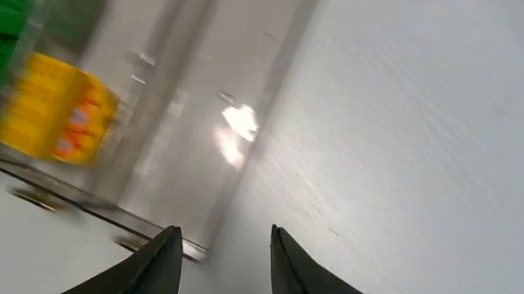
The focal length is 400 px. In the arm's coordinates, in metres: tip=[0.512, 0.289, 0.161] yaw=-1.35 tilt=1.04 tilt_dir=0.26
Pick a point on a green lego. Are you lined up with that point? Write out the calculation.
Green lego: pixel (4, 9)
Spot straight below the gripper: (246, 244)
Gap right in the picture ≈ -0.172 m
Gap up in the picture ≈ 0.164 m
Picture right, in the arm's axes = (cos(yaw), sin(yaw)) = (cos(-1.35), sin(-1.35)) = (0.219, -0.976)
Picture up, in the arm's axes = (-sin(yaw), cos(yaw)) = (0.976, 0.219)
Move = gap right × picture right + gap up × picture up = -0.172 × (0.219, -0.976) + 0.164 × (0.976, 0.219) = (0.122, 0.204) m
Target = tip + move = (0.512, 0.289) + (0.122, 0.204) = (0.634, 0.493) m
Distance to move = √(0.122² + 0.204²) = 0.238 m
Lined up (within 0.02 m)? 0.238 ≥ 0.02, so no
